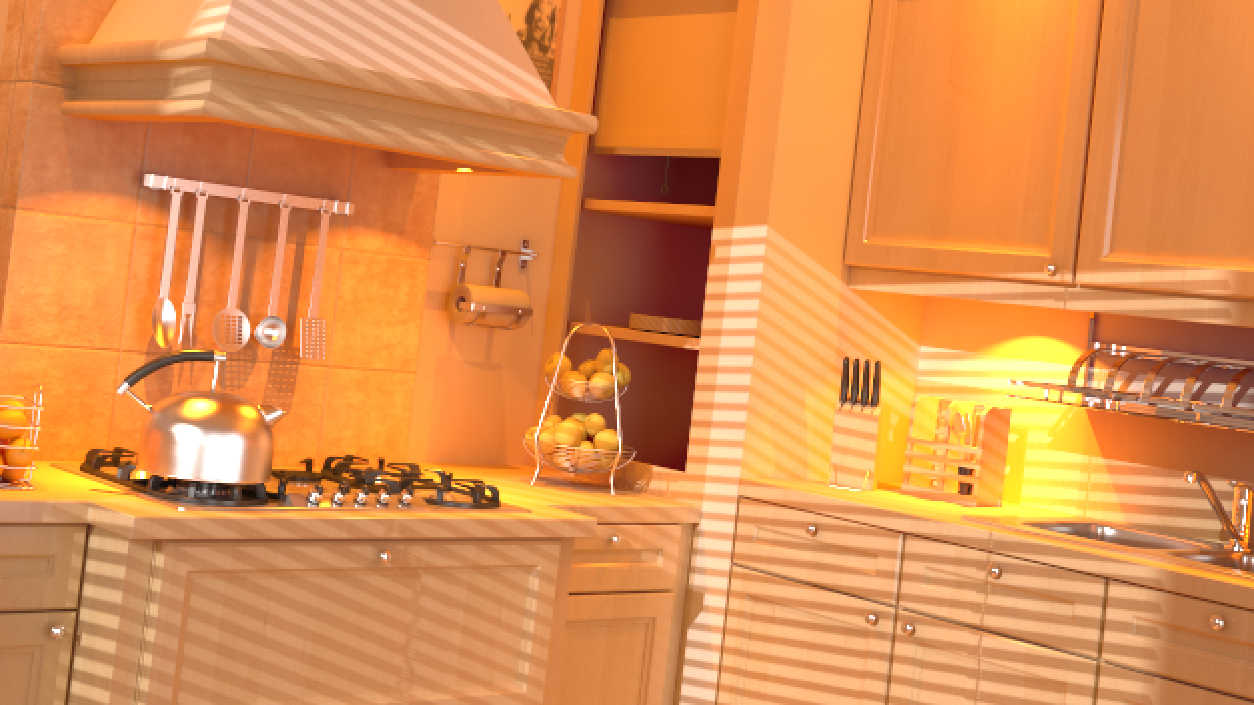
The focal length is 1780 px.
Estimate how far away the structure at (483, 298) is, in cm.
424.8
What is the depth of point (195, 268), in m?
3.577
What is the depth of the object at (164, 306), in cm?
353.4
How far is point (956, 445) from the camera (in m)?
3.937
